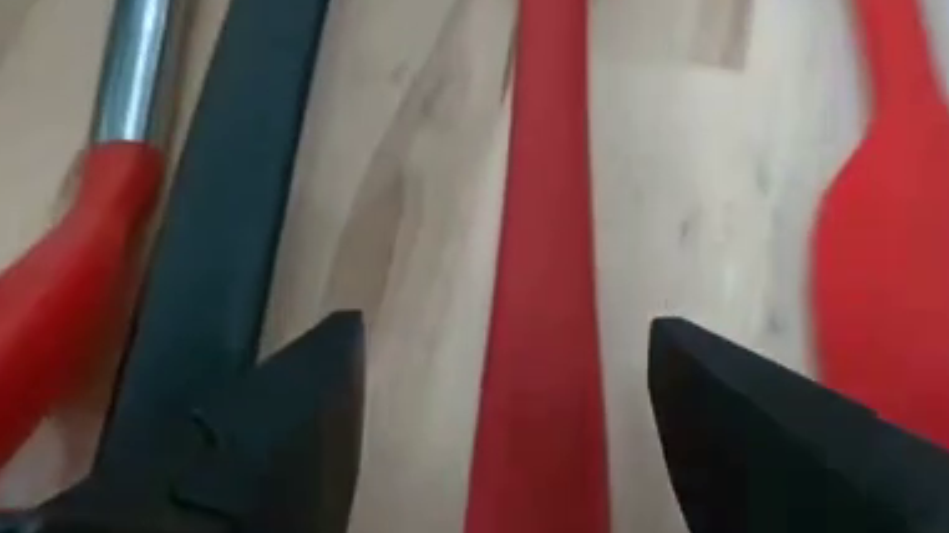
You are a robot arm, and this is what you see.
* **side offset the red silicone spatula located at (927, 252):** 0.072 m to the right
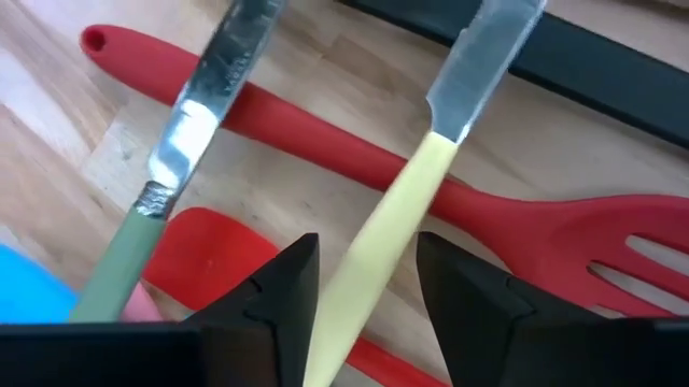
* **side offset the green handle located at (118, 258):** 0.081 m to the left
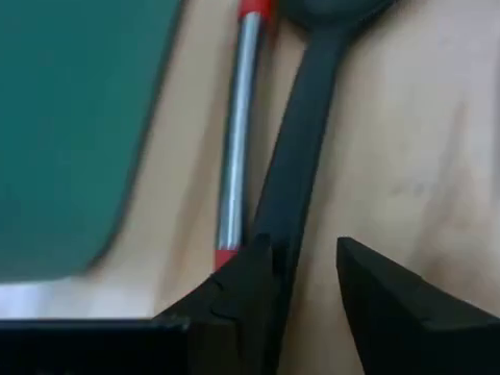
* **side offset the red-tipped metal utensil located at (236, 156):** 0.026 m to the left
